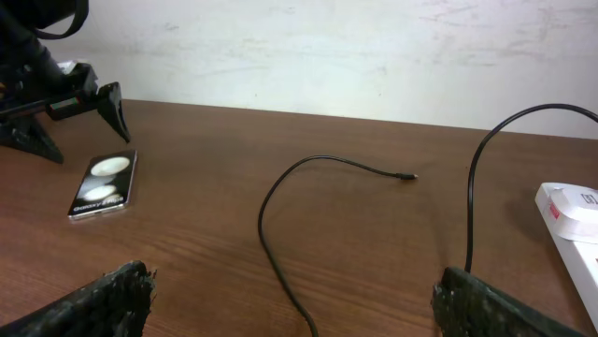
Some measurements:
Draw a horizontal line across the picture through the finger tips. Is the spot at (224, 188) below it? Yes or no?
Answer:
No.
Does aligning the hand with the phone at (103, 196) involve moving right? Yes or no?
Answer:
No.
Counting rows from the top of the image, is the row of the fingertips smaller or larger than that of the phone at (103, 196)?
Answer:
Larger.
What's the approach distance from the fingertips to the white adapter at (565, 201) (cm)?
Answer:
17.5 centimeters.
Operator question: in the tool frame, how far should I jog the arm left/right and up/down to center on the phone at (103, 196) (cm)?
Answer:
26.7 centimeters left / 13.6 centimeters down.
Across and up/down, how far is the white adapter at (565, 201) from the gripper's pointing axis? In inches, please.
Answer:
10.0 inches right / 3.0 inches down.
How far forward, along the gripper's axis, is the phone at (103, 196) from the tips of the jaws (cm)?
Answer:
28.6 centimeters.
